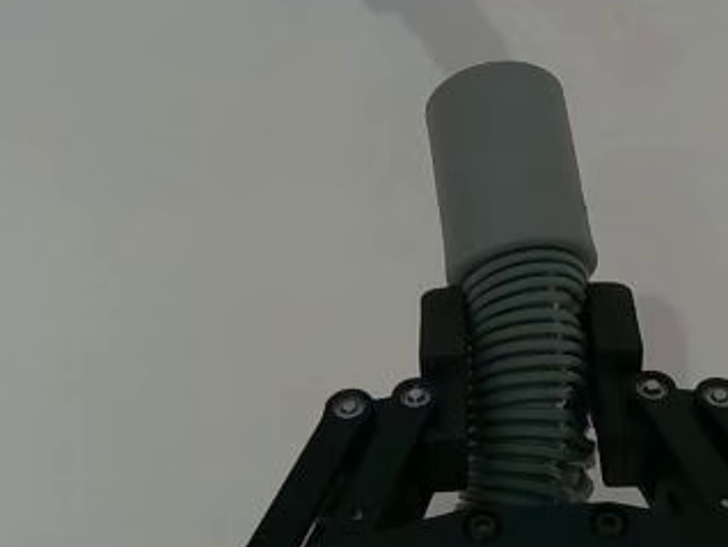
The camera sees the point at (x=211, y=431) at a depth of 26 cm.
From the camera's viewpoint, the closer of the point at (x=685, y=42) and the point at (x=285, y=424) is the point at (x=285, y=424).
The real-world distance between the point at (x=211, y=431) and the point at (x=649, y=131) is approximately 17 cm.
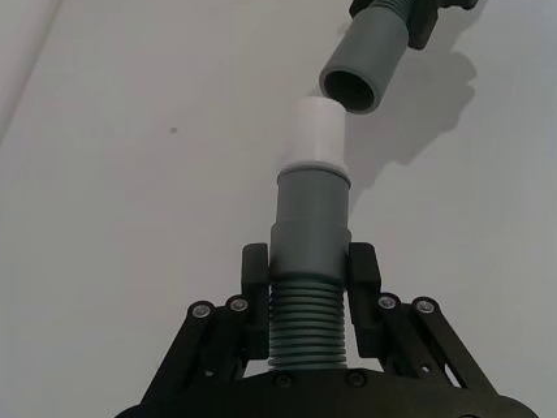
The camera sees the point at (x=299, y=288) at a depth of 15 cm.
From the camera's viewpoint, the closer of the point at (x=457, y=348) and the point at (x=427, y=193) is the point at (x=457, y=348).
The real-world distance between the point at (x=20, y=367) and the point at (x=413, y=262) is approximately 23 cm.
